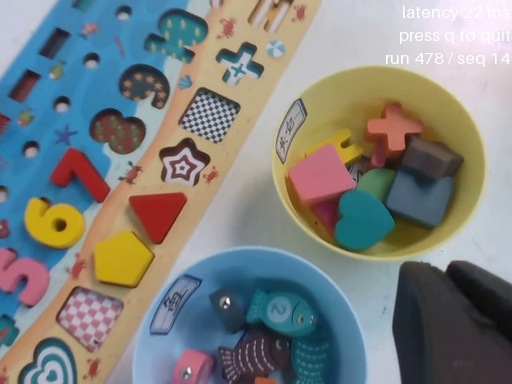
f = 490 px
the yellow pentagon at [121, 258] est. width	0.035 m
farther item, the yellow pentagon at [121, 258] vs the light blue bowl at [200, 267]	the yellow pentagon
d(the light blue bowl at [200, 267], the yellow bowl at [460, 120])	0.166 m
